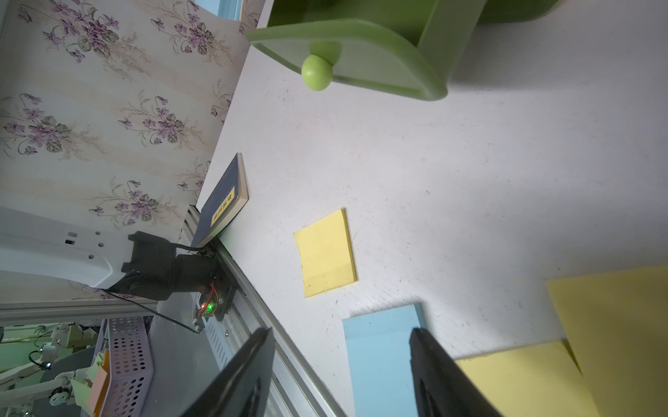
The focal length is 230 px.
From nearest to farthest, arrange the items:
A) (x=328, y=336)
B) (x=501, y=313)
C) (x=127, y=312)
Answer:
1. (x=501, y=313)
2. (x=328, y=336)
3. (x=127, y=312)

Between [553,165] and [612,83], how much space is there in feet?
0.173

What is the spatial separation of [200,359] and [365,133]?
463 millimetres

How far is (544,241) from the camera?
14.7 centimetres

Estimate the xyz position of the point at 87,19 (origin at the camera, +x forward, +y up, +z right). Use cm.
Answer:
(47.9, 35.7, -50.8)

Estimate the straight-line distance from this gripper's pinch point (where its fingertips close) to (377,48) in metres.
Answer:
0.122

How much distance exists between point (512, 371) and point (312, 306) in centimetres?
18.4

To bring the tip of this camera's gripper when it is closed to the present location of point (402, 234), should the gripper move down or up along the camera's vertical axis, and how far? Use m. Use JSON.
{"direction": "up", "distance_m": 0.028}

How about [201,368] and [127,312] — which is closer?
[201,368]

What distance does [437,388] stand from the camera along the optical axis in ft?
0.211

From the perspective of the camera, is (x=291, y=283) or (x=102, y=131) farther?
(x=102, y=131)

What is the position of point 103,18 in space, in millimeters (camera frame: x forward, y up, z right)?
(492, 371, -489)

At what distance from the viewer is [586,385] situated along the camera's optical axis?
121 millimetres

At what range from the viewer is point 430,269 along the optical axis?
190 millimetres

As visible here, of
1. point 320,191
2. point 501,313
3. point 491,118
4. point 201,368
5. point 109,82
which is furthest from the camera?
point 109,82

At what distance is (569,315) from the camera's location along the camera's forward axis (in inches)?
5.16

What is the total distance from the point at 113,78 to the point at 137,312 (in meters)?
0.575

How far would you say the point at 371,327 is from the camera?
0.203 meters

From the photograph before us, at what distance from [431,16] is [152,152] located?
717 mm

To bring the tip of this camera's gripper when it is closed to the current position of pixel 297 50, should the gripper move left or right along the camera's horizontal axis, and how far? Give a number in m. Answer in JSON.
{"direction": "left", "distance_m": 0.028}

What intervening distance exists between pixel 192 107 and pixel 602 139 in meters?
0.763

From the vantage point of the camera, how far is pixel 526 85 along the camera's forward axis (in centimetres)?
17.2

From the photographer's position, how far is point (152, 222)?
0.640 meters

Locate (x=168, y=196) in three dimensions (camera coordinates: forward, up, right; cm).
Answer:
(64.9, 2.7, -46.3)

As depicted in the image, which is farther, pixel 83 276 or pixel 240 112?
pixel 240 112

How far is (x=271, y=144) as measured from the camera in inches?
16.55

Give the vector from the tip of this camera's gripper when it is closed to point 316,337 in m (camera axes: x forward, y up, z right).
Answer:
(0.160, -0.082, -0.021)
